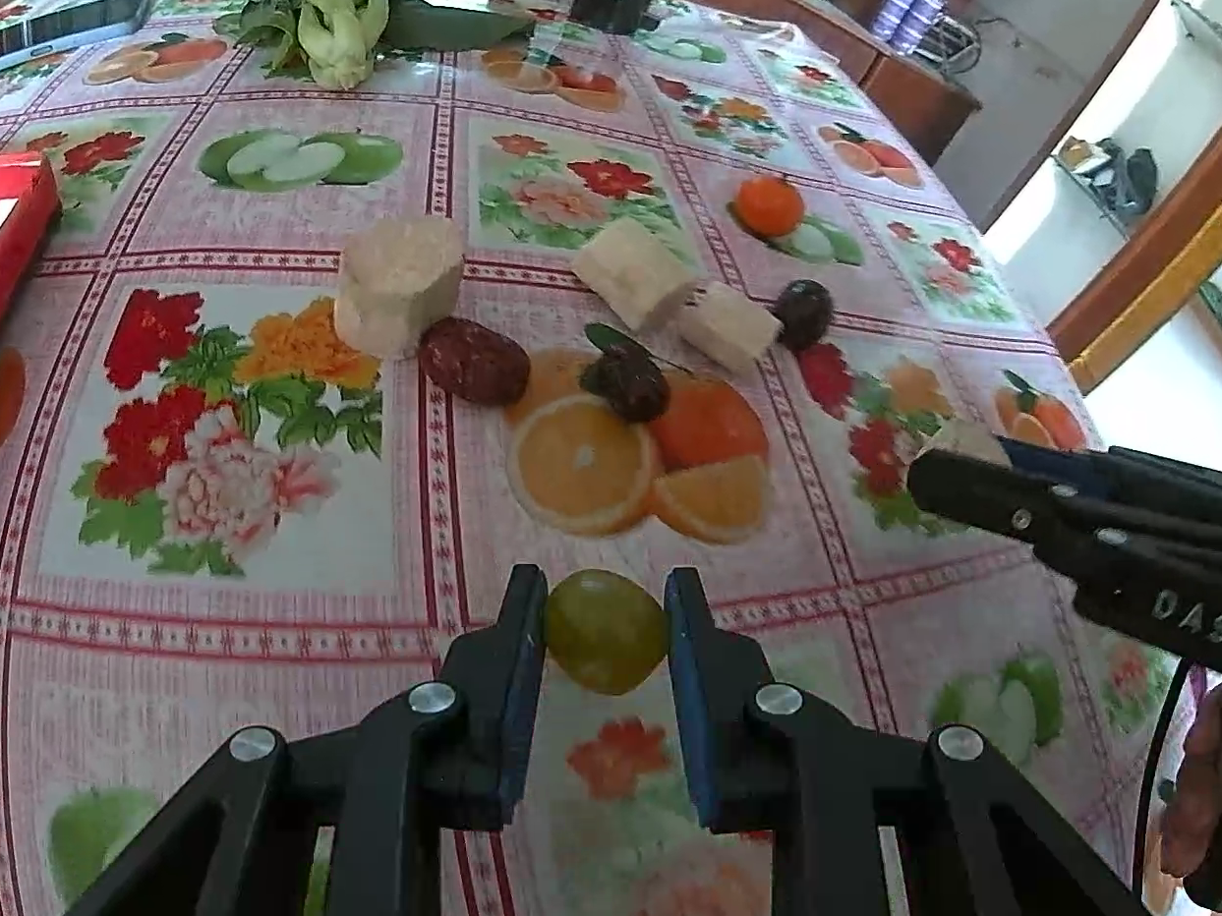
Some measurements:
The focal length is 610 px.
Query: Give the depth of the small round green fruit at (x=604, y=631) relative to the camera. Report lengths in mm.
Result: 108 mm
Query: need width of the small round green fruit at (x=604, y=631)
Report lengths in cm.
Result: 2.5 cm
